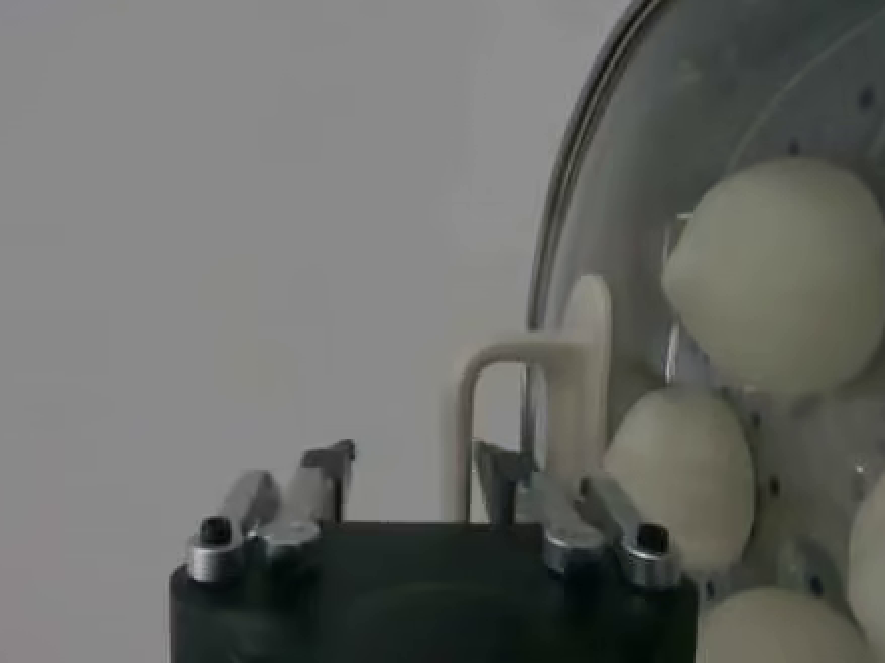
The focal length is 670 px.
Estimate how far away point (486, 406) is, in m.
0.537
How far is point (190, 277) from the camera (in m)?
0.518
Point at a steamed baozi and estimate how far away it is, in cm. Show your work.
Location: (781, 271)
Edge pixels: (733, 173), (839, 386)
Size in pixels = √((839 − 733)² + (386 − 173)²) = 238 px
Physical size ≈ 7.7 cm
Depth = focal length × physical size / size in pixels = 670 × 7.7 / 238 = 21.7 cm
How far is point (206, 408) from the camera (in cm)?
52.5
